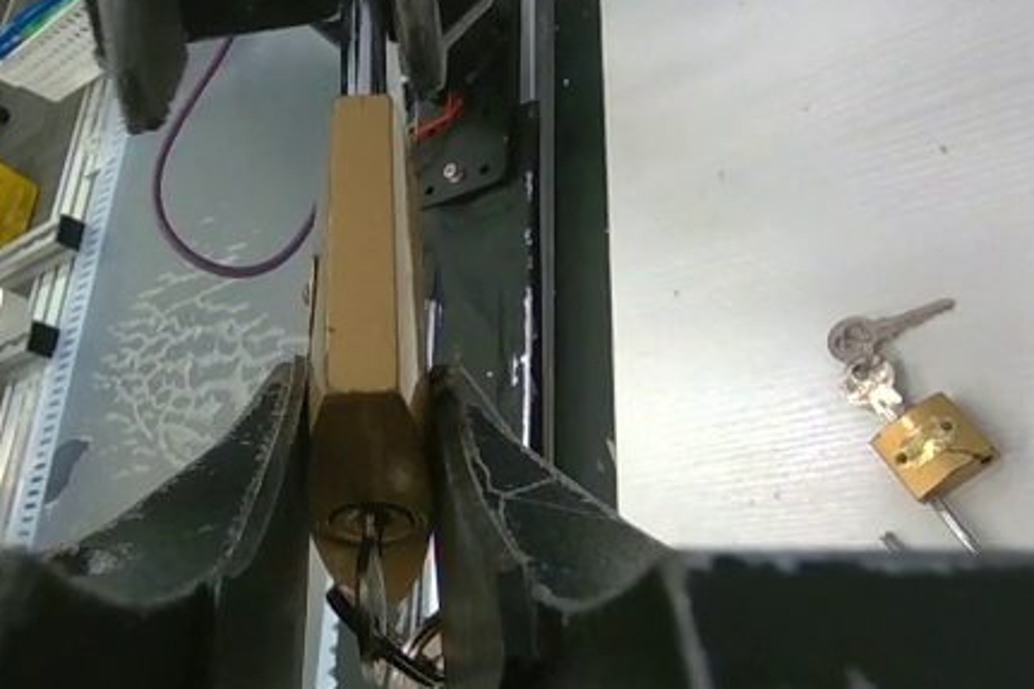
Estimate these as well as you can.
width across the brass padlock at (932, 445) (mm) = 30
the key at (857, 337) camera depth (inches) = 14
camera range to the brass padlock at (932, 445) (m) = 0.31
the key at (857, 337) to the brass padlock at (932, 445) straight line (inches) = 2
